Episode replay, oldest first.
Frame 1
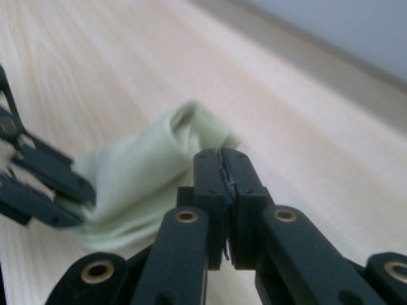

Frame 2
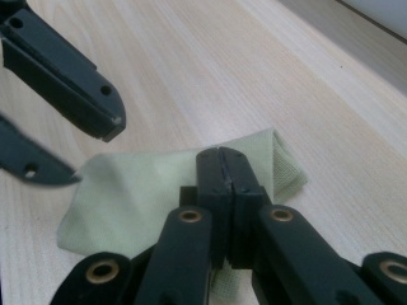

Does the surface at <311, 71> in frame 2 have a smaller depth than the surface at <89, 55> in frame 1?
Yep.
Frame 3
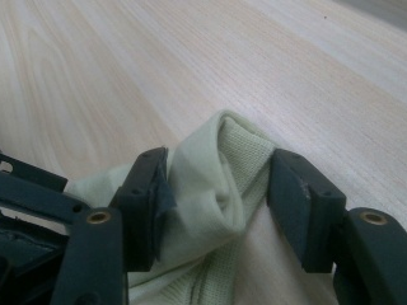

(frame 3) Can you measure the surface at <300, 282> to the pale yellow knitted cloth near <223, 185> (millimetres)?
Around 50mm.
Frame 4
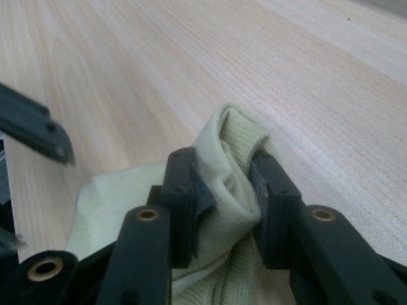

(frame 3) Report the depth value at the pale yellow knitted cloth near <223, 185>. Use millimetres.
Around 81mm.
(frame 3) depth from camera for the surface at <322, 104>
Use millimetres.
Around 124mm.
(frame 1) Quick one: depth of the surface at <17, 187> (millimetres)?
Around 104mm.
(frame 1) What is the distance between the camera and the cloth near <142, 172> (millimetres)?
Around 120mm.
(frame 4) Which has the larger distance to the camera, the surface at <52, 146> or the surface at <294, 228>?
The surface at <52, 146>.
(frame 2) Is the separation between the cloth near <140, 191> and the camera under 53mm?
Nope.
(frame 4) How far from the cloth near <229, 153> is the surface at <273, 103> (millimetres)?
Around 54mm.
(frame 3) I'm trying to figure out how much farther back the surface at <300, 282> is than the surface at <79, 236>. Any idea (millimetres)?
Around 42mm.
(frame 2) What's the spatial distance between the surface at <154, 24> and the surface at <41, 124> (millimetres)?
Around 106mm.
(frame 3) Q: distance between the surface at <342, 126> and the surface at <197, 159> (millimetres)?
Around 68mm.
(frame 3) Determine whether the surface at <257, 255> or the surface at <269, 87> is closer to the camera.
The surface at <257, 255>.
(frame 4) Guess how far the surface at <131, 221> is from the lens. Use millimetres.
Around 63mm.
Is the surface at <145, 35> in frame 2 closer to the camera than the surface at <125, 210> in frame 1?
Nope.
